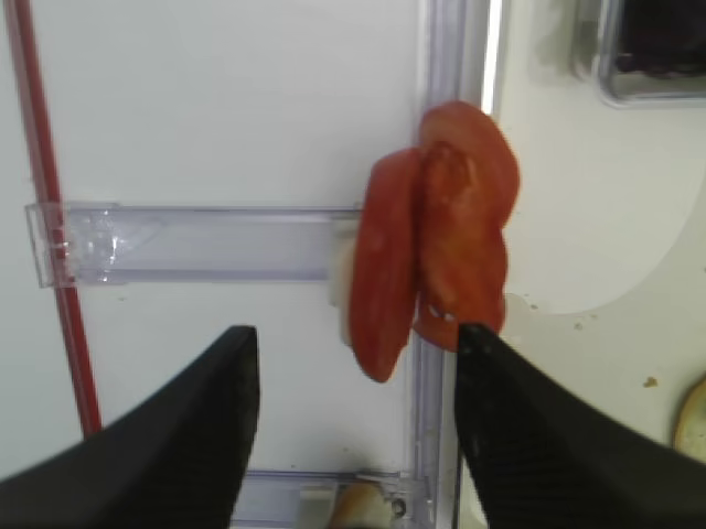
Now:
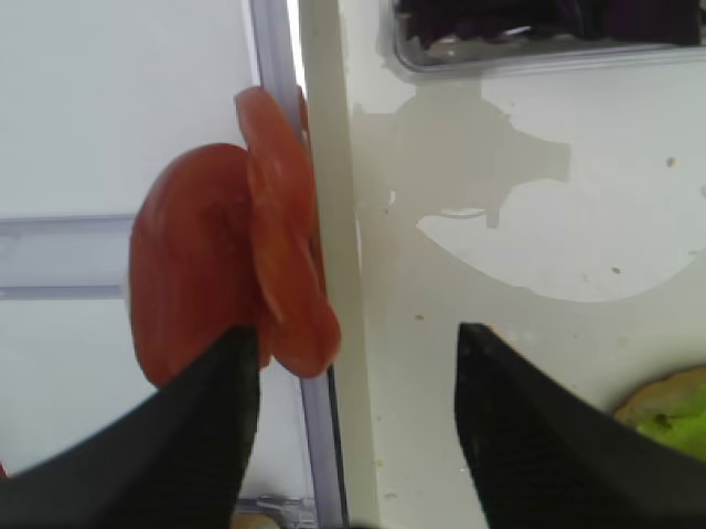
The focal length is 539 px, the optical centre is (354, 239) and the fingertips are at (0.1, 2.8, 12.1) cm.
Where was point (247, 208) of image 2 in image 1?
[420, 206]
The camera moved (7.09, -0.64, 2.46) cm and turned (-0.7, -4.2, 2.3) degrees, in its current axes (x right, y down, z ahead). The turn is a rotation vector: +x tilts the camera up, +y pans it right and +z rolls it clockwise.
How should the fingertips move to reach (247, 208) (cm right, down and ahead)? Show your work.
In image 1: (420, 206)
Lens distortion: small
Without the rotation = (420, 206) rotated by (0.7, 4.2, -2.3) degrees = (459, 196)
Parallax in x = 459 - 247 = 212 px
Pixels from centre = 459 - 354 = 105 px
Depth = (focal length · move right - pixels from centre · move ahead) / parallax = (539 · 7.09 - 105 · 2.46) / 212 = (3821.51 - 258.3) / 212 = 3563.21 / 212 = 16.8 cm
Right of the camera = (x - centre x) · depth / focal length = (247 - 354) · 16.8 / 539 = -3.3 cm
Down from the camera = (y - centre y) · depth / focal length = (208 - 239) · 16.8 / 539 = -1.0 cm
Offset = (right, down, depth) - fingertips = (-3.3, -1.0, 16.8) - (0.1, 2.8, 12.1) = (-3.4, -3.8, 4.7) cm
If I closed now, would that point be between the fingertips? no
